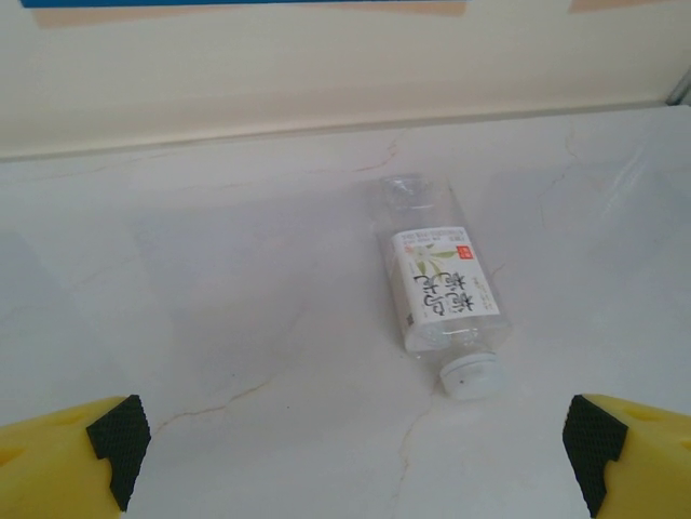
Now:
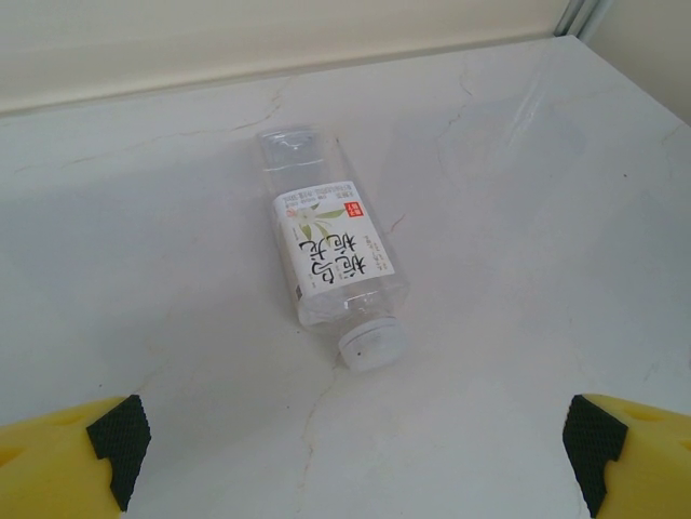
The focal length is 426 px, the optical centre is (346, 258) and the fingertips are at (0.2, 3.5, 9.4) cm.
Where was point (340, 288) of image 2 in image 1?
[449, 321]
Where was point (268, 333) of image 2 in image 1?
[375, 354]
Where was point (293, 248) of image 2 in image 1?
[408, 280]
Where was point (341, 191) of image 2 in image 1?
[454, 235]
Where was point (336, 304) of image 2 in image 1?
[444, 334]
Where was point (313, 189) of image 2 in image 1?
[429, 231]
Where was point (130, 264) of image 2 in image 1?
[260, 278]
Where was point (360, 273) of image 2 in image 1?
[467, 309]
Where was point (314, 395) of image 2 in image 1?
[413, 415]
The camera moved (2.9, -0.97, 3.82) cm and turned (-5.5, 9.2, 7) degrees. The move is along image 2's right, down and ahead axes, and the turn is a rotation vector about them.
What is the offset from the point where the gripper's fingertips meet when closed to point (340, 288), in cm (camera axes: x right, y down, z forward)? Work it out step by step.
Same point in image 1: (449, 321)
Lens distortion: small
Corrected for the turn = (449, 321) rotated by (5.5, -9.2, -7) degrees = (382, 270)
Parallax in x = 382 - 340 = 42 px
Pixels from centre = 382 - 346 = 36 px
Depth = (focal length * move right - pixels from centre * move ahead) / parallax = (426 * 2.9 - 36 * 3.82) / 42 = (1235.4 - 137.52) / 42 = 1097.88 / 42 = 26.1 cm
Right of the camera = (x - centre x) * depth / focal length = (340 - 346) * 26.1 / 426 = -0.4 cm
Down from the camera = (y - centre y) * depth / focal length = (288 - 258) * 26.1 / 426 = 1.8 cm
From the fingertips = (right, down, depth) - fingertips = (-0.4, 1.8, 26.1) - (0.2, 3.5, 9.4) = (-0.6, -1.7, 16.7) cm
Would closing now pinch that exact spot? no
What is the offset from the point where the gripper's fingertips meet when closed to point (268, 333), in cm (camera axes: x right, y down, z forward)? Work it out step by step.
Same point in image 1: (375, 354)
Lens distortion: small
Corrected for the turn = (375, 354) rotated by (5.5, -9.2, -7) degrees = (315, 312)
Parallax in x = 315 - 268 = 47 px
Pixels from centre = 315 - 346 = -31 px
Depth = (focal length * move right - pixels from centre * move ahead) / parallax = (426 * 2.9 - (-31) * 3.82) / 47 = (1235.4 - (-118.42)) / 47 = 1353.82 / 47 = 28.8 cm
Right of the camera = (x - centre x) * depth / focal length = (268 - 346) * 28.8 / 426 = -5.3 cm
Down from the camera = (y - centre y) * depth / focal length = (333 - 258) * 28.8 / 426 = 5.1 cm
From the fingertips = (right, down, depth) - fingertips = (-5.3, 5.1, 28.8) - (0.2, 3.5, 9.4) = (-5.5, 1.6, 19.4) cm
Would closing now pinch that exact spot? no
